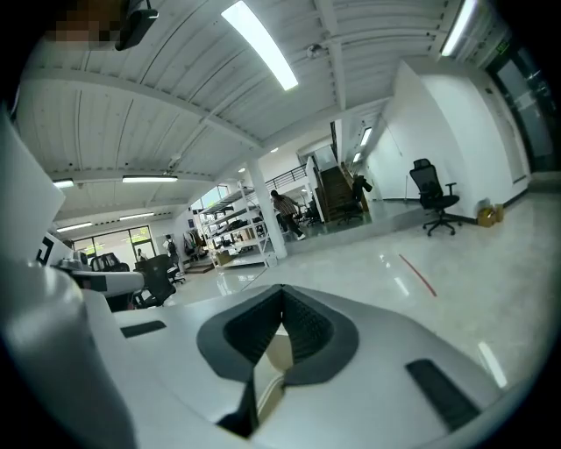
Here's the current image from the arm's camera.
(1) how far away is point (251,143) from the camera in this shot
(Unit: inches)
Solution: 100
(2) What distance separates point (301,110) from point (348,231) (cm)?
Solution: 258
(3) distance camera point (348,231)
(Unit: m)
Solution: 2.51
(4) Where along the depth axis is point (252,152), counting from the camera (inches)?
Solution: 118
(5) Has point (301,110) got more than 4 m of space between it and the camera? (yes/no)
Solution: no
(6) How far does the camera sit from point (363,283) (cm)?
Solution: 120
